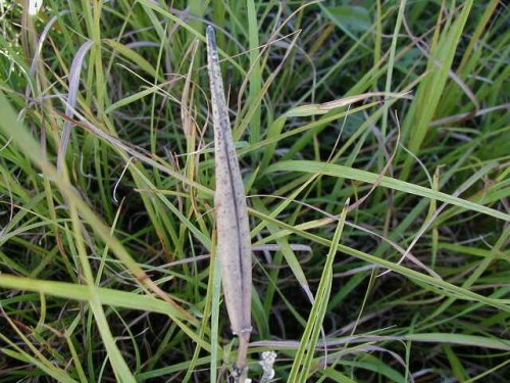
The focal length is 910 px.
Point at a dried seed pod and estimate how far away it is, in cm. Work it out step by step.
Pixel: (232, 210)
Opposite edges: (210, 27), (244, 367)
Size in the image = sqrt((244 - 210)^2 + (367 - 27)^2) = 342 px
True size ≈ 11.8 cm
Distance = focal length * true size / size in the image = 910 * 11.8 / 342 = 31.4 cm
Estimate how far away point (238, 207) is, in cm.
31.2
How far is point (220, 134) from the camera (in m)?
0.298
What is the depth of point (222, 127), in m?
0.297
